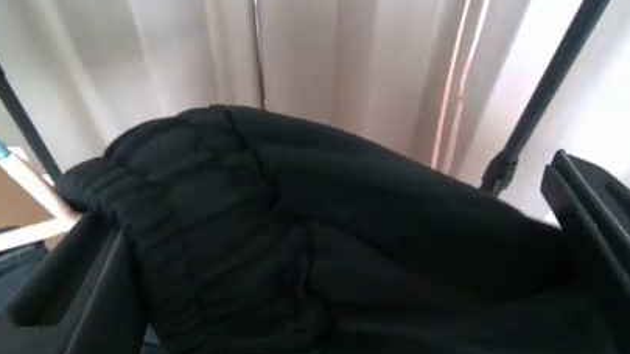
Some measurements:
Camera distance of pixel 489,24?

72.1 centimeters

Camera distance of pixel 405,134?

96.1 centimeters

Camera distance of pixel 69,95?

106.8 centimeters

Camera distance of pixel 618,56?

74.4 centimeters

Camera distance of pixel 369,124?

95.8 centimeters

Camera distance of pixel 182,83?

96.3 centimeters

